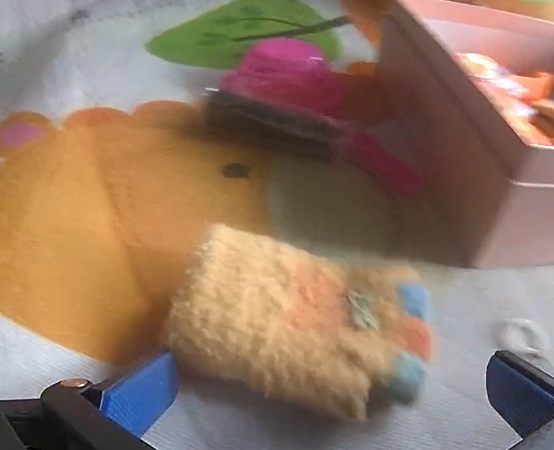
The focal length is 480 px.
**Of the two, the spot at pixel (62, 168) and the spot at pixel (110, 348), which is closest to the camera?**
The spot at pixel (110, 348)

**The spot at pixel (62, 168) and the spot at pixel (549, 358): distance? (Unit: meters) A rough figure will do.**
0.24 m

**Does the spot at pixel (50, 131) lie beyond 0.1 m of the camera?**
Yes

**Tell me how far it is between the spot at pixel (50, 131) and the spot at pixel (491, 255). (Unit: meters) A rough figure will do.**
0.24 m

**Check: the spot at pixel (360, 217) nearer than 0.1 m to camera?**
No

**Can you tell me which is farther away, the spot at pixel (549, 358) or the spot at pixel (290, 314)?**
The spot at pixel (549, 358)

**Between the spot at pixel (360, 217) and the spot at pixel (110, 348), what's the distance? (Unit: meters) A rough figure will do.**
0.13 m

